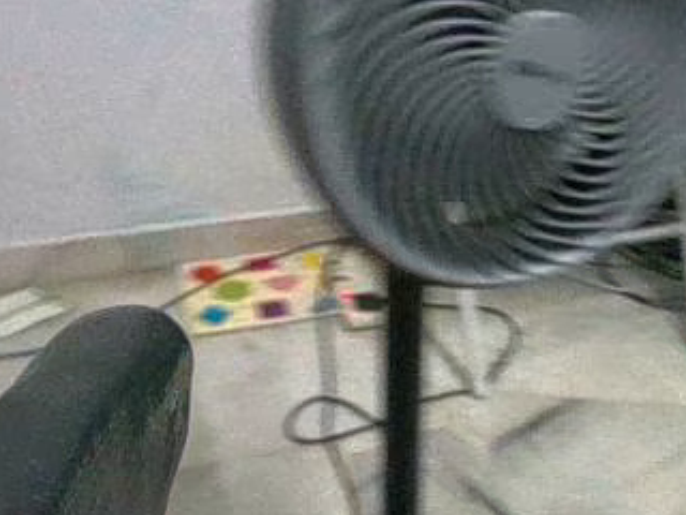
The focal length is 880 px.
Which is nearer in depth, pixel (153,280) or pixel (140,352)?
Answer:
Pretty sure it's pixel (140,352).
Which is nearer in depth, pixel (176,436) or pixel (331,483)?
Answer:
Pretty sure it's pixel (176,436).
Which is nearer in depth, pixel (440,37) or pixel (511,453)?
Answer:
Pretty sure it's pixel (440,37).
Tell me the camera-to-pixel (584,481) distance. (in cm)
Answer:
That's 107.3 cm.
